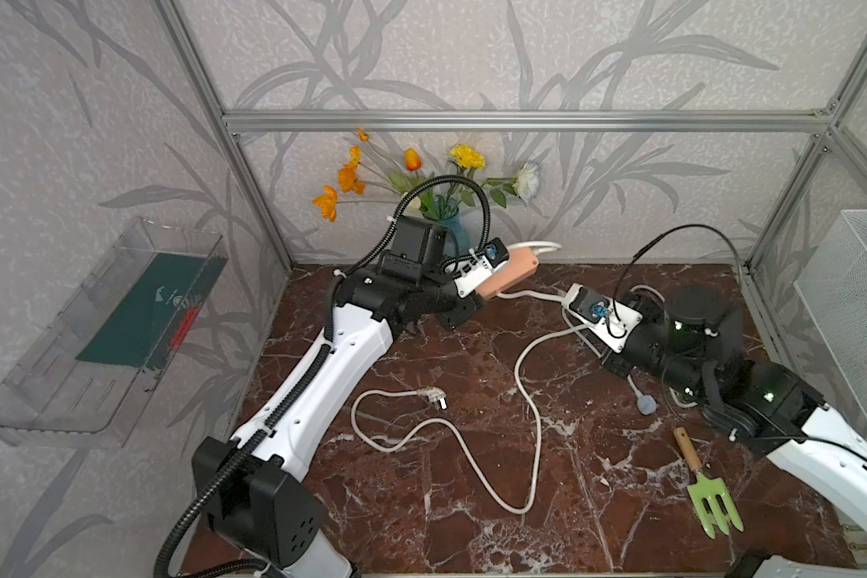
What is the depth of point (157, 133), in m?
0.814
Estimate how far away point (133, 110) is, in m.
0.762
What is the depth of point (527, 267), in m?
0.780
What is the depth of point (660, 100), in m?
0.954
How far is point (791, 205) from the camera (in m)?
1.099
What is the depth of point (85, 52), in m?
0.671
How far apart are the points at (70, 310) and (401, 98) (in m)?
0.631
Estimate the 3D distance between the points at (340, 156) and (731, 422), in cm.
91.1
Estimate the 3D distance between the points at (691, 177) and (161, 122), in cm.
103.3
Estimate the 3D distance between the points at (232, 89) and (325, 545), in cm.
82.7
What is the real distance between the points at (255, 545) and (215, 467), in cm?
8.8
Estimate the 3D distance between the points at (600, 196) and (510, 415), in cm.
54.0
